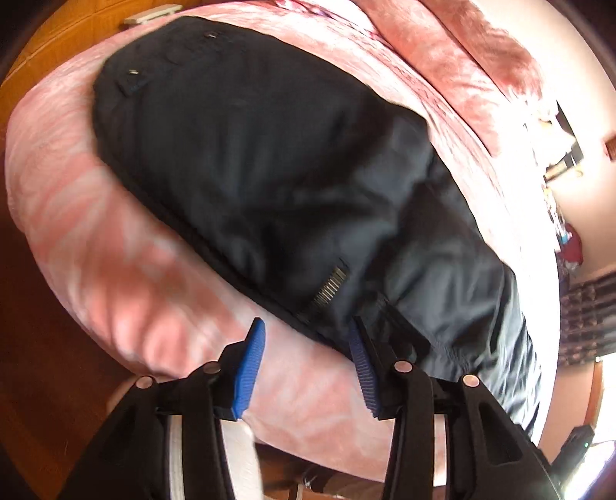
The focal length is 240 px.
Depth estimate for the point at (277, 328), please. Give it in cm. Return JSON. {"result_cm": 14.0}
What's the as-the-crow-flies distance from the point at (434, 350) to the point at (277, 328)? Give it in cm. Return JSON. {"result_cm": 11.4}
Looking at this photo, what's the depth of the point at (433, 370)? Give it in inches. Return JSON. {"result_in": 5.8}
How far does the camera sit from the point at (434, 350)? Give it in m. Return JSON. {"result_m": 0.147}
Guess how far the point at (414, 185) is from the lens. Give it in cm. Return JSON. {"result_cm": 16.6}
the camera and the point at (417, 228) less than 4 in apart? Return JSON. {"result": false}
